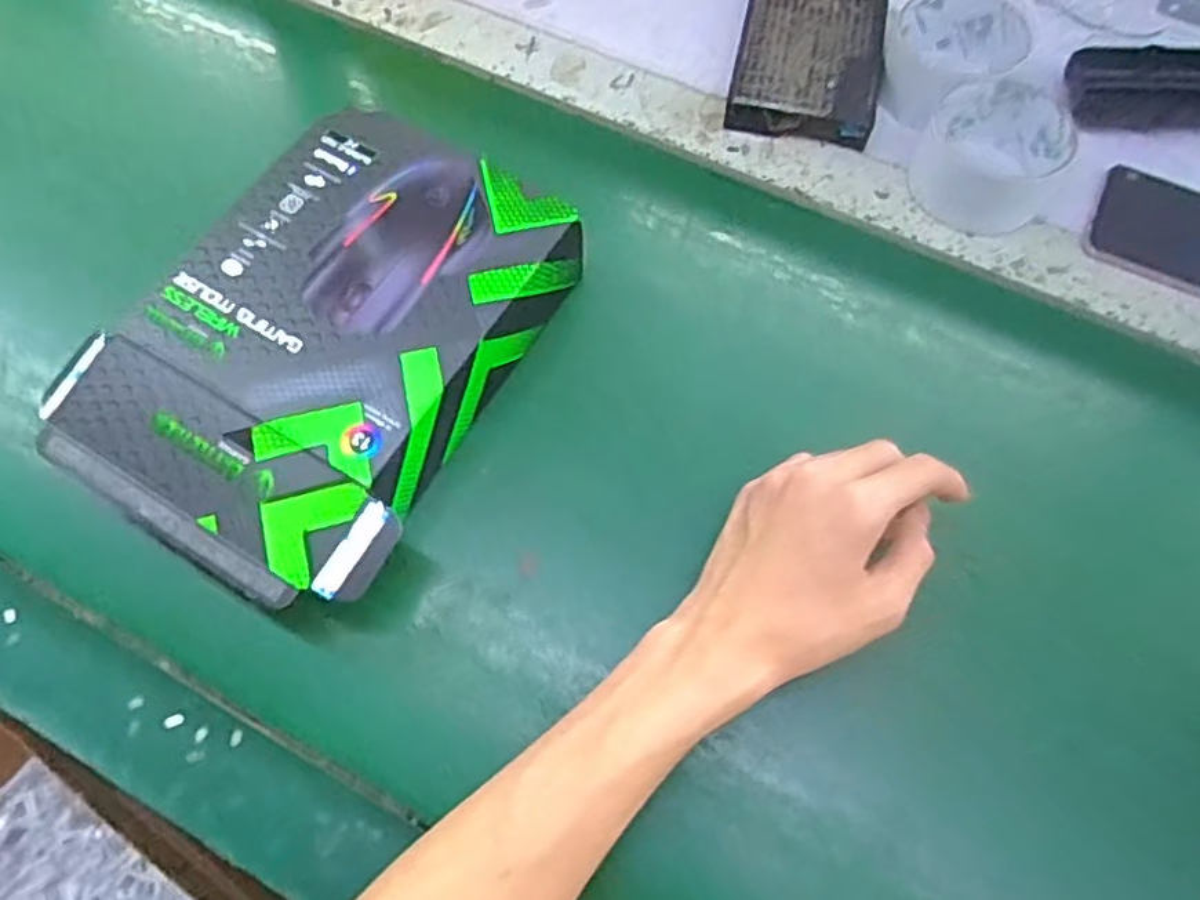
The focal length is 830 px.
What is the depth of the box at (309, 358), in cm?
43.4
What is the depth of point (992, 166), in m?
0.47
